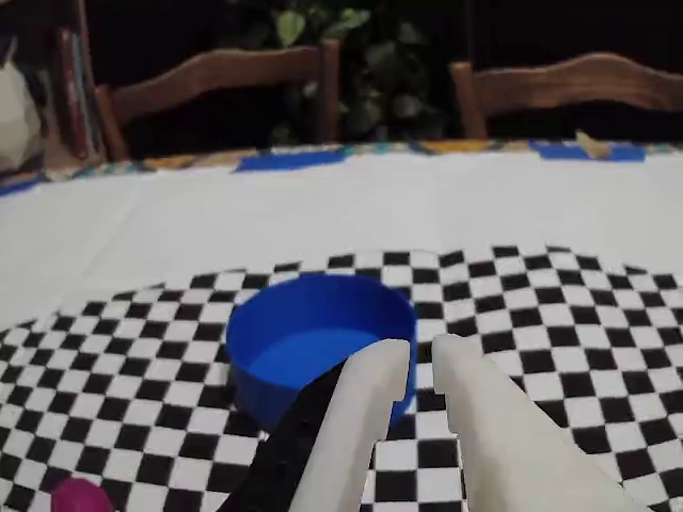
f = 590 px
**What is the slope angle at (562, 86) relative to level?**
roughly 88 deg

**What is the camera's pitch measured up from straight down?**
roughly 59 deg

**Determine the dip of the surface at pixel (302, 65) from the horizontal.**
roughly 85 deg

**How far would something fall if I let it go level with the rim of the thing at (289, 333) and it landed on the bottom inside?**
roughly 0.037 m

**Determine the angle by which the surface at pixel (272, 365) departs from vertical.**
roughly 86 deg

